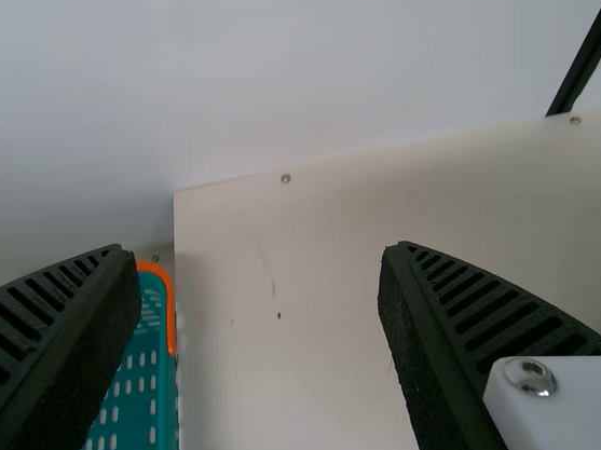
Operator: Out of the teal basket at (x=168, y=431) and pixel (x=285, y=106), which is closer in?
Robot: The teal basket at (x=168, y=431)
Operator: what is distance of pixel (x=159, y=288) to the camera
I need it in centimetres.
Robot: 49 centimetres
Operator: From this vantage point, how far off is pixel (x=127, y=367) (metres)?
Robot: 0.60 metres
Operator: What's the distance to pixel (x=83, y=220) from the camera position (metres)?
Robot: 0.65 metres
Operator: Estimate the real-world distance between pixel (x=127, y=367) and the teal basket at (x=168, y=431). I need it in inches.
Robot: 9 inches
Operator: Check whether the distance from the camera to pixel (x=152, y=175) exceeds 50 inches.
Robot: No
